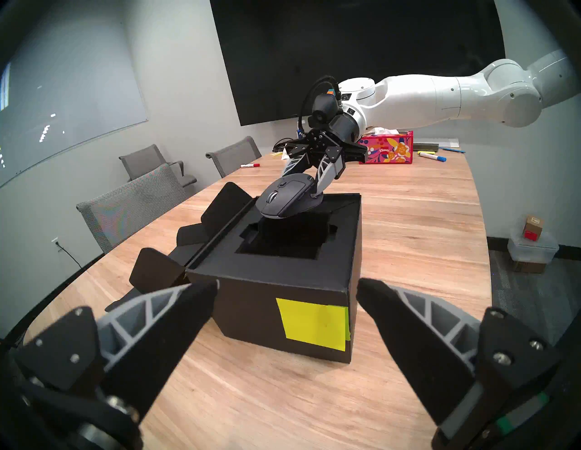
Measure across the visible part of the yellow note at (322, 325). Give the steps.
Real size ≈ 8.0 cm
Edge pixels: (282, 321), (348, 329)
Size in the image = √((348 - 282)² + (329 - 321)²) = 66 px
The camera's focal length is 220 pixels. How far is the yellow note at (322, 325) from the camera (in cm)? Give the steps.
Depth = focal length × real size / size in the image = 220 × 8.0 / 66 = 26.7 cm
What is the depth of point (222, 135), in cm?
192.3
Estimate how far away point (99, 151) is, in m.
1.902
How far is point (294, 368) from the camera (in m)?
0.295
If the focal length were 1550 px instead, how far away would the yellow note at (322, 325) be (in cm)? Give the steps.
Depth = focal length × real size / size in the image = 1550 × 8.0 / 66 = 187.9 cm
